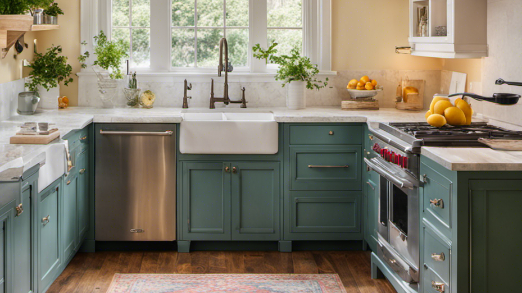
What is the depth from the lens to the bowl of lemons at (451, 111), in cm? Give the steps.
Edge pixels: (426, 113), (472, 113)
Physical size across the view ≈ 25.2 cm
Size in the image = 472 − 426 = 46 px
Focal length ≈ 600 px
Depth = focal length × physical size / size in the image = 600 × 25.2 / 46 = 328.7 cm
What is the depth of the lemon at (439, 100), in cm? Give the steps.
Edge pixels: (430, 104), (451, 104)
Physical size across the view ≈ 12.3 cm
Size in the image = 451 − 430 = 21 px
Depth = focal length × physical size / size in the image = 600 × 12.3 / 21 = 351.4 cm
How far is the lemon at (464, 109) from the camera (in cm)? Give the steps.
Edge pixels: (457, 99), (471, 122)
Physical size across the view ≈ 15.3 cm
Size in the image = √((471 − 457)² + (122 − 99)²) = 27 px
Depth = focal length × physical size / size in the image = 600 × 15.3 / 27 = 340.0 cm
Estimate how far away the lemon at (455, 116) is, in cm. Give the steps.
Edge pixels: (444, 115), (465, 115)
Physical size across the view ≈ 11.4 cm
Size in the image = 465 − 444 = 21 px
Depth = focal length × physical size / size in the image = 600 × 11.4 / 21 = 325.7 cm
